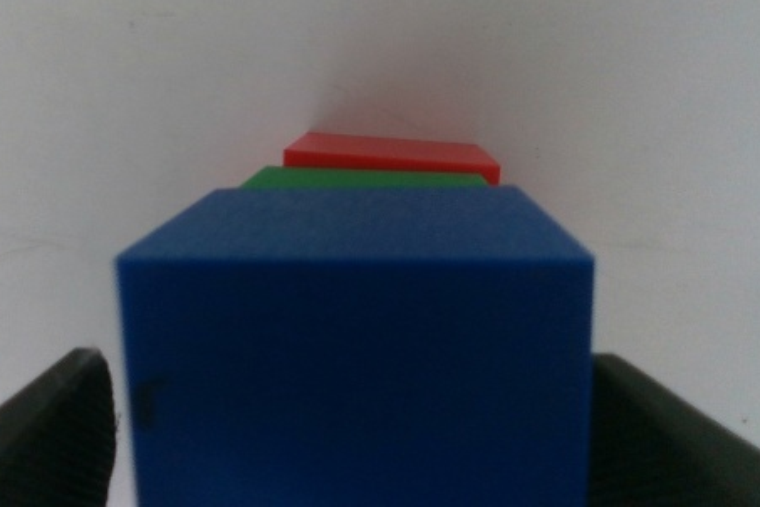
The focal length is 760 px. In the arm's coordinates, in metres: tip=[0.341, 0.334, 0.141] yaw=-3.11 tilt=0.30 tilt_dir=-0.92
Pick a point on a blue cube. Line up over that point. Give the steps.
Blue cube: at (358, 343)
Where the gripper would land: (338, 406)
Offset right in the image: about 0.004 m
Offset up in the image: about 0.015 m
Image right, in the arm's axes = (cos(yaw), sin(yaw)) = (cos(-3.11), sin(-3.11)) = (-1.000, -0.032)
Image up, in the arm's axes = (-sin(yaw), cos(yaw)) = (0.032, -1.000)
Move = offset right * image right + offset up * image up = 0.004 * (-1.000, -0.032) + 0.015 * (0.032, -1.000) = (-0.004, -0.015) m
Target = tip + move = (0.341, 0.334) + (-0.004, -0.015) = (0.337, 0.319) m
Length of the move = sqrt((-0.004)^2 + (-0.015)^2) = 0.016 m
Lined up before the move (within 0.02 m)? 0.016 < 0.02, so yes
